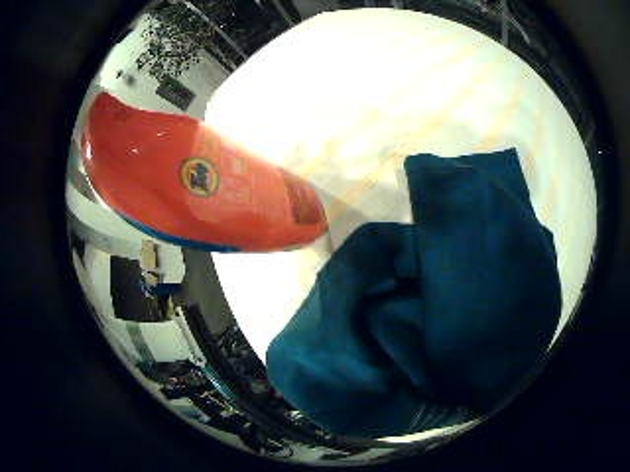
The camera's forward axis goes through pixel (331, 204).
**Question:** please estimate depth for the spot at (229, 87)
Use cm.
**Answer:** about 51.8cm

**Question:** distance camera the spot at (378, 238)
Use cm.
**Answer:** about 12.5cm

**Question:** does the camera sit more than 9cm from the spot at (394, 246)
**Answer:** yes

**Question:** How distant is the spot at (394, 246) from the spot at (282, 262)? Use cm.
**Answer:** about 13.4cm

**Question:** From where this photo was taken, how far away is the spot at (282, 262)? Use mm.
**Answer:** about 169mm

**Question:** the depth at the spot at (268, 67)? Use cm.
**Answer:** about 39.2cm

